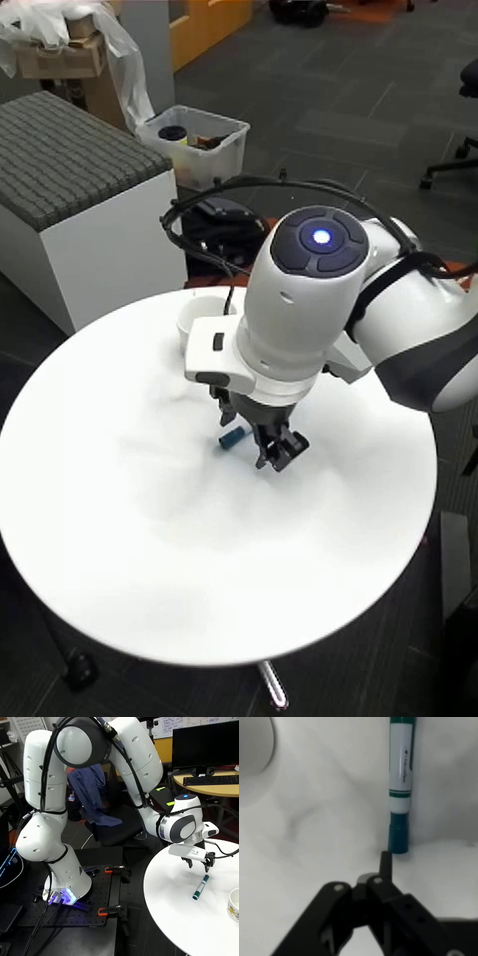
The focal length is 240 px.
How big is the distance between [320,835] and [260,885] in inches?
4.01

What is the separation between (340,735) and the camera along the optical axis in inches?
7.51

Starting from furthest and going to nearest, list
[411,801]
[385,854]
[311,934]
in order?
[411,801]
[385,854]
[311,934]

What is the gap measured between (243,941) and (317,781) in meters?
0.243

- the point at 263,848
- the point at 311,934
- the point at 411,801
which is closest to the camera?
the point at 311,934

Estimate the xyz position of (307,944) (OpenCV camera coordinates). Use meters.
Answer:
(-0.017, 0.036, 0.085)

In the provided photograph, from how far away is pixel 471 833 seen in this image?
0.596 ft

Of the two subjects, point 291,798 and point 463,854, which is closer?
point 463,854

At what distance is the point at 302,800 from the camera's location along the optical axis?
0.733ft

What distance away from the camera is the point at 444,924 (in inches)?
3.52

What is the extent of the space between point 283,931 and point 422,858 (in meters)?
0.193

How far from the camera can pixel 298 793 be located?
0.223m

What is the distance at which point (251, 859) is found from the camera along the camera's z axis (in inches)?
10.69

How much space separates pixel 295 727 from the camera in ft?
0.662

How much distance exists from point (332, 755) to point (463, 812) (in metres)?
0.112

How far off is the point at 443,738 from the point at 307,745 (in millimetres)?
106

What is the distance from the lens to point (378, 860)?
219 mm

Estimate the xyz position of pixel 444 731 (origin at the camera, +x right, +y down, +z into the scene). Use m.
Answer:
(0.060, -0.073, 0.164)

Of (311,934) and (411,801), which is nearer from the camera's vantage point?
(311,934)

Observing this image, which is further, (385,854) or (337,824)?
(337,824)

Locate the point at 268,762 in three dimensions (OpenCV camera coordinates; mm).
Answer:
(-76, -63, 221)

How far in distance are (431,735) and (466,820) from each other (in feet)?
0.225

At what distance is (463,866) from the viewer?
194 millimetres
